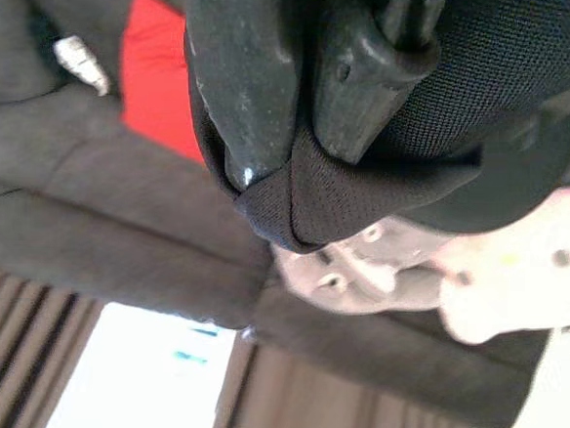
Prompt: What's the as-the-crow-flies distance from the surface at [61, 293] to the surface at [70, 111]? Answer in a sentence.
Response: As the crow flies, the surface at [61, 293] to the surface at [70, 111] is 530 mm.

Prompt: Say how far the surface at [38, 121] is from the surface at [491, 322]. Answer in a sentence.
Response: The distance from the surface at [38, 121] to the surface at [491, 322] is 1131 mm.

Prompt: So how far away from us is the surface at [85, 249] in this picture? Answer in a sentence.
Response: From where the picture was taken, the surface at [85, 249] is about 947 mm away.

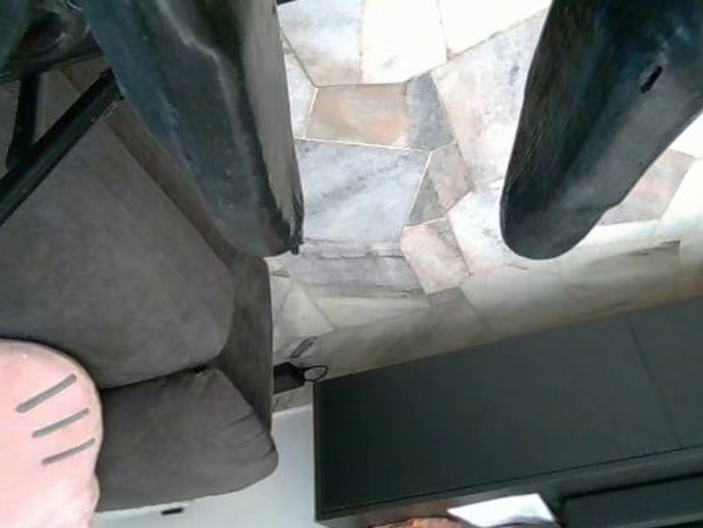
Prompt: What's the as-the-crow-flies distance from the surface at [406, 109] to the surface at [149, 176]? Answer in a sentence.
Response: As the crow flies, the surface at [406, 109] to the surface at [149, 176] is 439 mm.

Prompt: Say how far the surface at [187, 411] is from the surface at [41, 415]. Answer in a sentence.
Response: The distance from the surface at [187, 411] to the surface at [41, 415] is 182 mm.

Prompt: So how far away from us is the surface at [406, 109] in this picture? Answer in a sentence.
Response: From where the picture was taken, the surface at [406, 109] is about 948 mm away.

